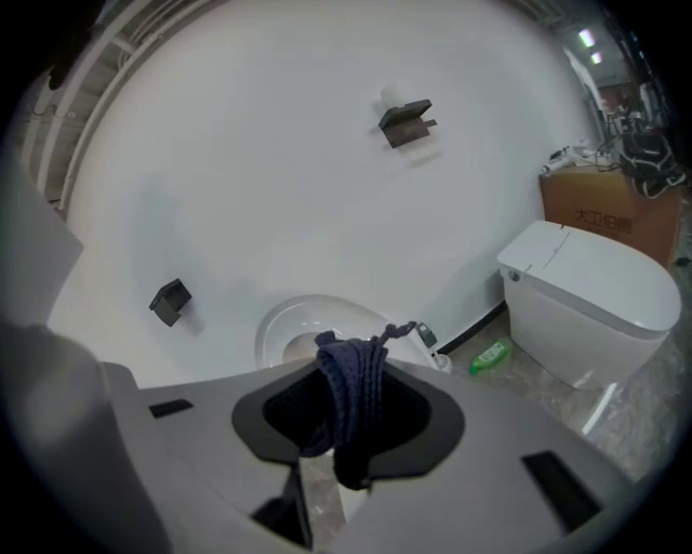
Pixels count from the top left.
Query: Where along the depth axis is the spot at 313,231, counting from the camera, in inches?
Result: 20.4
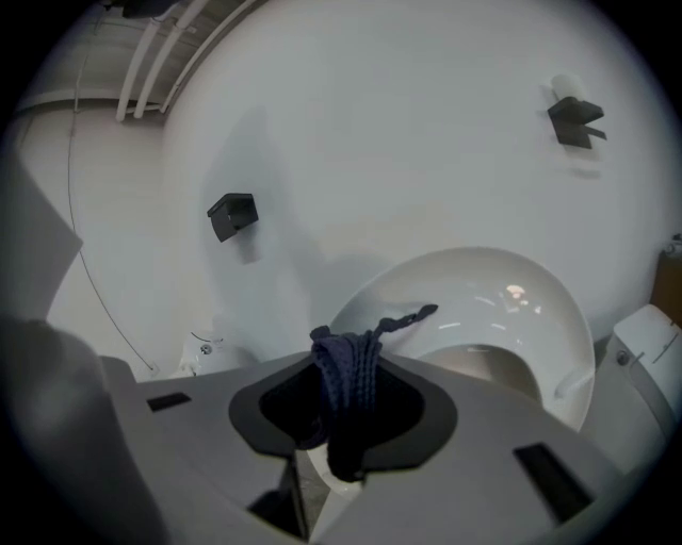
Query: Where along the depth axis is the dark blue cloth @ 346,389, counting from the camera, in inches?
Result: 3.1
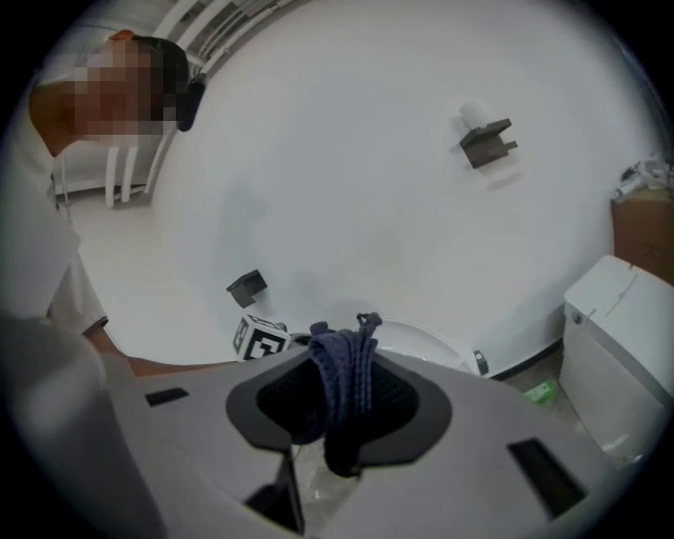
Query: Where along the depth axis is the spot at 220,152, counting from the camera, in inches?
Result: 23.8
